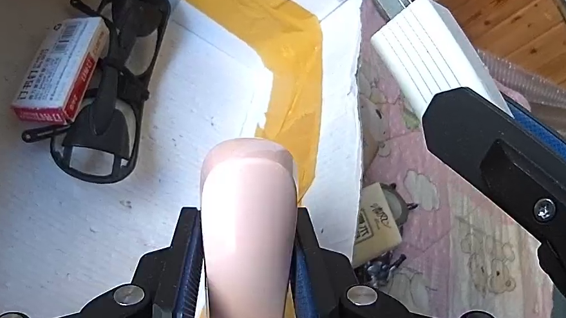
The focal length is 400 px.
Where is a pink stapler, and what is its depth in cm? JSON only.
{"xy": [247, 182], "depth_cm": 9.2}
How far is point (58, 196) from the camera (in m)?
0.202
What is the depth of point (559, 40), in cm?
60.8
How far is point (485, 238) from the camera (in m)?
0.438
